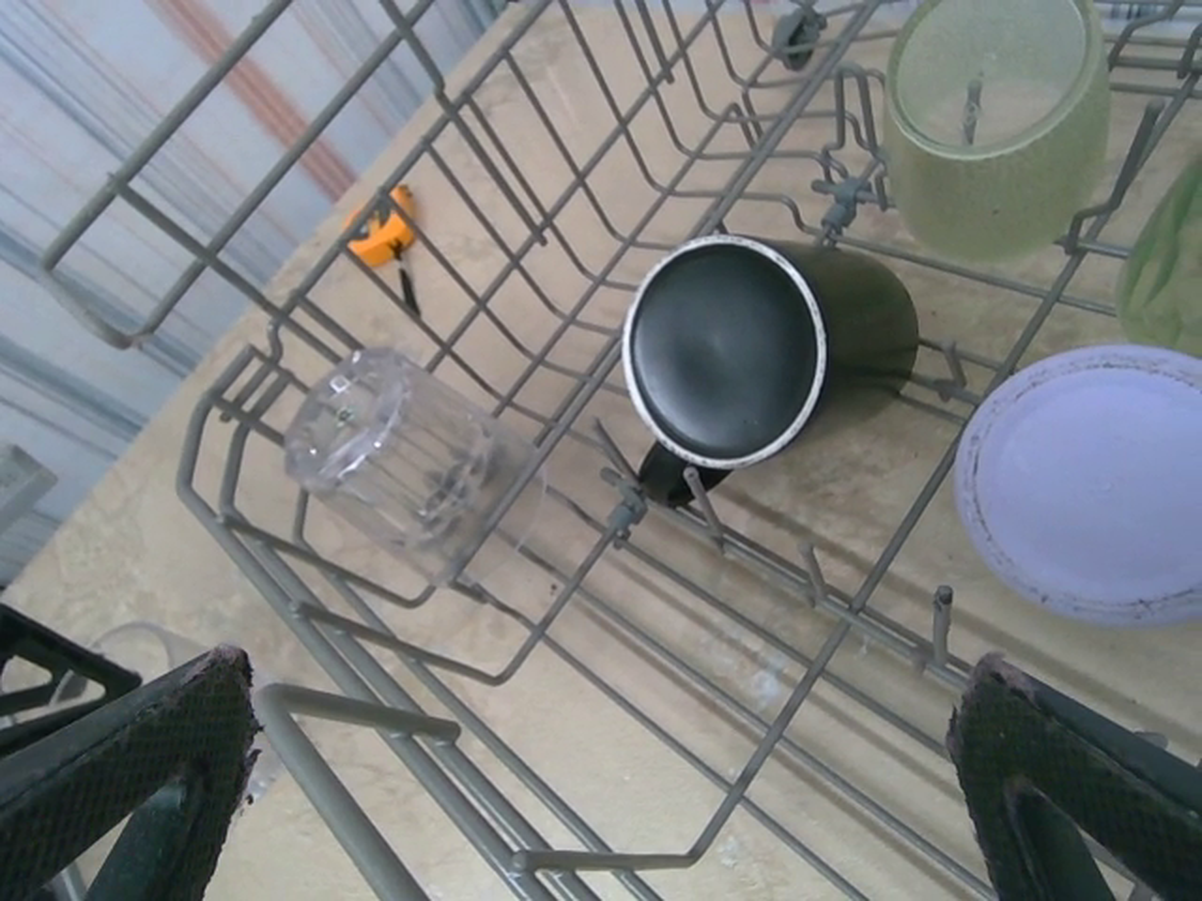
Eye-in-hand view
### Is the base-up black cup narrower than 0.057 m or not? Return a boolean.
false

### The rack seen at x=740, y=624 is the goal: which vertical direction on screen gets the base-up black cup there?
down

